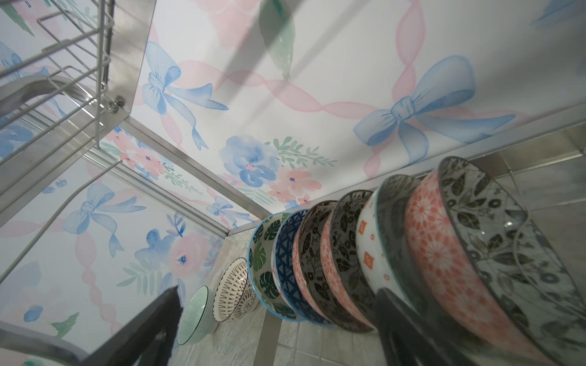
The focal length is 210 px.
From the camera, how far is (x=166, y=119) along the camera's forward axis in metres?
0.444

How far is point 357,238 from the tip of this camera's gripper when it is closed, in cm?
9.3

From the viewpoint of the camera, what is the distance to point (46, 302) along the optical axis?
1.584 ft

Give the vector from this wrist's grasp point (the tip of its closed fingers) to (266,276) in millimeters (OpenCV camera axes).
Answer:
(-11, 52, 147)

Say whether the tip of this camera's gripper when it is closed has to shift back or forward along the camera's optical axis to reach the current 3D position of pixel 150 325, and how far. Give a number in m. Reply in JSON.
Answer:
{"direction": "back", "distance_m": 0.023}

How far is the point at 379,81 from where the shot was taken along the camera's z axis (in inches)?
10.38

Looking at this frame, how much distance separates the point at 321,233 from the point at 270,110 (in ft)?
0.755

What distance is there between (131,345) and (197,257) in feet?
2.418

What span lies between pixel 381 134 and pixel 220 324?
1.619 feet

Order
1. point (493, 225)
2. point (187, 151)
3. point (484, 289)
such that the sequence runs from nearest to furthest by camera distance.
point (484, 289) < point (493, 225) < point (187, 151)

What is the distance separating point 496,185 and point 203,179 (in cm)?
31.9

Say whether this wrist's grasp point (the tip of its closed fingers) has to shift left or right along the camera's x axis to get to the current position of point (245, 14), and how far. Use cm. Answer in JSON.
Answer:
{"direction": "left", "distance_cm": 3.9}

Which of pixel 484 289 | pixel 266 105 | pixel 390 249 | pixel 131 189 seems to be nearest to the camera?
pixel 484 289

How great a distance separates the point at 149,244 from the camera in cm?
65.1

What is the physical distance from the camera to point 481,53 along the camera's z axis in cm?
21.5

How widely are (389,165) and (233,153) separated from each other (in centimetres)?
31.1

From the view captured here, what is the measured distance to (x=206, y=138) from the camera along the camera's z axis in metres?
0.448

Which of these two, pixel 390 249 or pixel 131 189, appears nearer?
pixel 390 249

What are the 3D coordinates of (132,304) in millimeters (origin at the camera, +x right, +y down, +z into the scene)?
(-411, 324, 582)

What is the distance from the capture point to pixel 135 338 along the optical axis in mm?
65

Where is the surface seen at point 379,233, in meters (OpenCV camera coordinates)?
(0.067, 0.031, 0.133)

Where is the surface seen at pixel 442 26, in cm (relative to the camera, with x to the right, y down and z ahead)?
(16.9, -15.0, 21.0)

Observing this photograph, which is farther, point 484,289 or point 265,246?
point 265,246

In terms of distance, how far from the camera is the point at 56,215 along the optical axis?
1.741ft

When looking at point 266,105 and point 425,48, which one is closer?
point 425,48

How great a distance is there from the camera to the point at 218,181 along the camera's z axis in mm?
311

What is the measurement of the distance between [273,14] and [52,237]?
706 mm
